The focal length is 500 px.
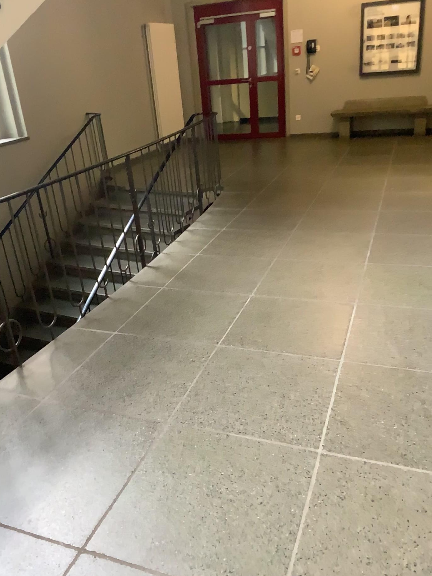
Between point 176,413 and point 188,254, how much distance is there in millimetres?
2071

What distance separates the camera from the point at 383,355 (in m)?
2.61

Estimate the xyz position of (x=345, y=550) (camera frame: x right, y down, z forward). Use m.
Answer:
(0.42, 0.85, 1.63)

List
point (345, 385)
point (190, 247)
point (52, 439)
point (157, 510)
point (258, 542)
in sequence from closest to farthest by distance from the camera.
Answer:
point (258, 542) → point (157, 510) → point (52, 439) → point (345, 385) → point (190, 247)

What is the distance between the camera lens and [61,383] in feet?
8.58

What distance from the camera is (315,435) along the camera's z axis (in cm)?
212

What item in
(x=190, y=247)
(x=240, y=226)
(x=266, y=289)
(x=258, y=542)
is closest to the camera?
(x=258, y=542)

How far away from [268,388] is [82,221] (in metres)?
1.85

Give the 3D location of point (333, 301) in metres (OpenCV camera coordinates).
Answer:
(0.76, 0.09, 3.23)

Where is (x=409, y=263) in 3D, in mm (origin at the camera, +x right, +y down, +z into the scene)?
(1417, -179, 3658)

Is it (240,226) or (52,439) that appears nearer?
(52,439)

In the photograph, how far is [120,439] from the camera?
220 centimetres

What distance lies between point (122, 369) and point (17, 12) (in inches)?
108

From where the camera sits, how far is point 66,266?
3.09 meters

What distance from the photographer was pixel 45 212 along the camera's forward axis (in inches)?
117

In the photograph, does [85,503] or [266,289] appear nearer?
[85,503]

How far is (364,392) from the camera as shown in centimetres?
235

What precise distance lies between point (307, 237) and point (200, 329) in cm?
174

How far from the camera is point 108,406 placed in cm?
242

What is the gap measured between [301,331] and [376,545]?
1.40 metres

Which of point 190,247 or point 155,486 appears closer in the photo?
point 155,486

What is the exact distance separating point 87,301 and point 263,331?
120 cm

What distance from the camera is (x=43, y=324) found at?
2.96m
